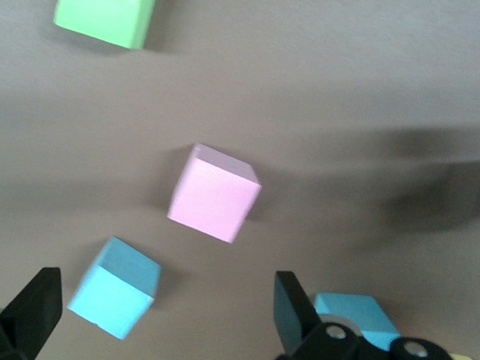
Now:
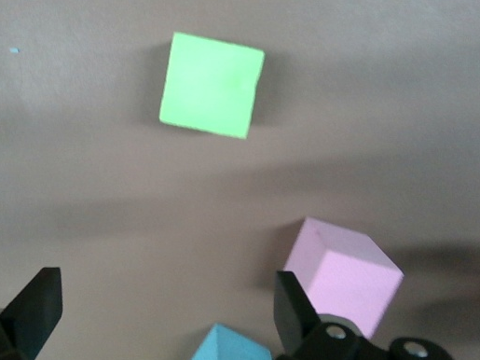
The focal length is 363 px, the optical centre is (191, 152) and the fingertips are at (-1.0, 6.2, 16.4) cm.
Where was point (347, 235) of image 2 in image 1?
[227, 158]
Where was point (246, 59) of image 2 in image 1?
out of view
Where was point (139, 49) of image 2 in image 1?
out of view
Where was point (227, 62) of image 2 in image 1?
out of view
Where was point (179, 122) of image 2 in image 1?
[71, 28]
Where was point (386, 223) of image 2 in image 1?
[265, 154]
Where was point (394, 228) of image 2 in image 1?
[272, 158]
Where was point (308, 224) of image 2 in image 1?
[196, 148]
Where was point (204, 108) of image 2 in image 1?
[94, 17]
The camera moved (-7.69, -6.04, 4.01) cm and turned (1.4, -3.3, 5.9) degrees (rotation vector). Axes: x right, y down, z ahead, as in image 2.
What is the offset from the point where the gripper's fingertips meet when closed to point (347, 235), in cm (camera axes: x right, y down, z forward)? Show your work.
In image 1: (227, 158)
Lens distortion: small
Corrected for the turn = (227, 158) rotated by (-1.4, 3.3, -5.9) degrees = (249, 162)
Disparity in x = 249 - 347 = -98 px
Pixels from centre = 249 - 191 = 58 px
Depth = (focal length × move right - pixels from centre × move ahead) / disparity = (363 × (-7.69) - 58 × 4.01) / (-98) = (-2791.47 - 232.58) / (-98) = -3024.05 / (-98) = 30.9 cm
Right of the camera ≈ 13.4 cm
Down from the camera ≈ 7.1 cm
From the fingertips = (right, down, depth) - fingertips = (13.4, 7.1, 30.9) - (-1.0, 6.2, 16.4) = (14.4, 0.9, 14.5) cm
Between the fingers? no
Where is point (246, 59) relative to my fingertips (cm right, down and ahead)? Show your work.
In image 1: out of view, so can't triangulate
Estimated depth ≈ 23.5 cm
Right of the camera = (x - centre x) × depth / focal length = (246 - 191) × 23.5 / 363 = 3.6 cm
Down from the camera = (y - centre y) × depth / focal length = (59 - 152) × 23.5 / 363 = -6.0 cm
From the fingertips = (right, down, depth) - fingertips = (3.6, -6.0, 23.5) - (-1.0, 6.2, 16.4) = (4.6, -12.2, 7.1) cm
Between the fingers? no
